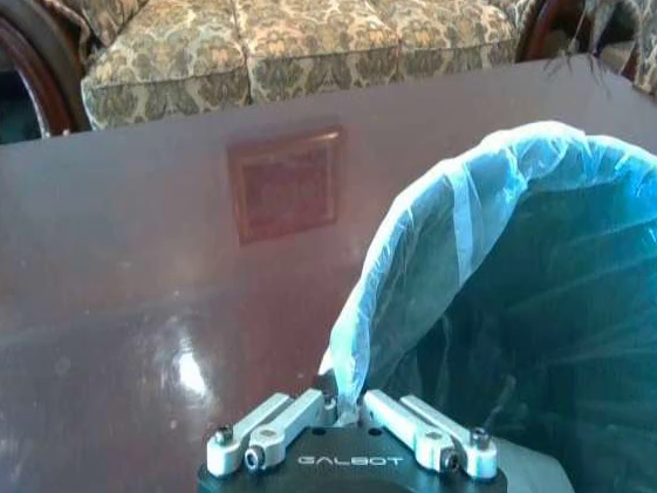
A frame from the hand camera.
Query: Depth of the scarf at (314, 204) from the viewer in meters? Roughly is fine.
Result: This image doesn't seem to have a scarf in it.
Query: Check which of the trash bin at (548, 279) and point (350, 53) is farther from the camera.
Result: Point (350, 53)
